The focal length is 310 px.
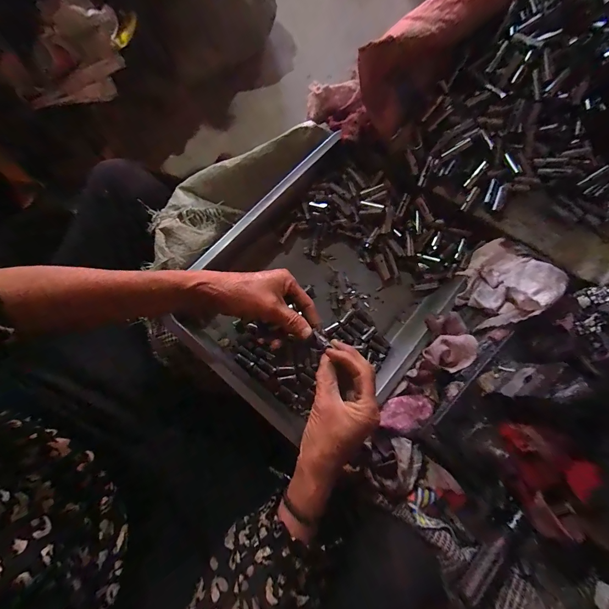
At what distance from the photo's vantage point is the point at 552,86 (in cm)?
38.3

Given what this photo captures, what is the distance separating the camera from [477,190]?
0.407 m

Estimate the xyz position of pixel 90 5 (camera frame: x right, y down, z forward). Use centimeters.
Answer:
(-48.0, -67.3, 70.1)

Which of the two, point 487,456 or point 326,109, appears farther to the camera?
point 326,109

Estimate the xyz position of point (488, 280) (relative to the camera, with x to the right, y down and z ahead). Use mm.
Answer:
(241, -32, 410)

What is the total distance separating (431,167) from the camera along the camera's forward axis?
16.10 inches

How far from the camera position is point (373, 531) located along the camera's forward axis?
520mm

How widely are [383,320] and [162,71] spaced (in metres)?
1.114

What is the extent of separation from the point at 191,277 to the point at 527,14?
1.723 feet

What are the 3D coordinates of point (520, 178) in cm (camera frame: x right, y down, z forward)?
(28.3, -16.5, 40.9)

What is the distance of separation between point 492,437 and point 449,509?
9.8 centimetres

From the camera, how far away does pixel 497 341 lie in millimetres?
368

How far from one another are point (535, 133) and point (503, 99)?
0.198ft

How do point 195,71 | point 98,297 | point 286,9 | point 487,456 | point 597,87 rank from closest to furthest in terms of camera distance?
point 98,297, point 487,456, point 597,87, point 195,71, point 286,9

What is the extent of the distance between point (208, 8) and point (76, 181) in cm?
62.1

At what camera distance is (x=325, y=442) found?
281mm

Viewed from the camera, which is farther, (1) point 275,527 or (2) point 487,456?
(2) point 487,456

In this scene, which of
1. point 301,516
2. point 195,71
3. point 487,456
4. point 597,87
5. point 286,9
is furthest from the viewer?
point 286,9

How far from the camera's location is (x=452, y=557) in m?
0.320

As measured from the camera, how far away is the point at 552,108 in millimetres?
392

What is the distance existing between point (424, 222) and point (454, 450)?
0.290 meters

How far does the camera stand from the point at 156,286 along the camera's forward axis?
1.010 feet
